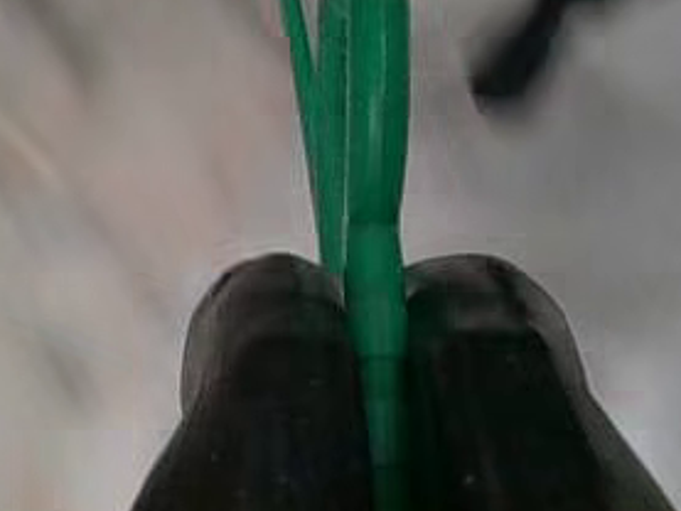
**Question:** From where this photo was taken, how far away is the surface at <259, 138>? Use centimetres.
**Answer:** 76.4 centimetres.

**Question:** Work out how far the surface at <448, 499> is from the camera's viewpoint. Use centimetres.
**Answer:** 6.6 centimetres.

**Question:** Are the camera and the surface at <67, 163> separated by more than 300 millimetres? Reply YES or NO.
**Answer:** YES.

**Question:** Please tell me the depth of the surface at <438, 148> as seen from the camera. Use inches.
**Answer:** 29.8 inches.

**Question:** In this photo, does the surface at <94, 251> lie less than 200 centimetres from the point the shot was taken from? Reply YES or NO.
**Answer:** YES.

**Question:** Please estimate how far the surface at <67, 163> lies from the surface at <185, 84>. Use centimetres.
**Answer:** 11.1 centimetres.

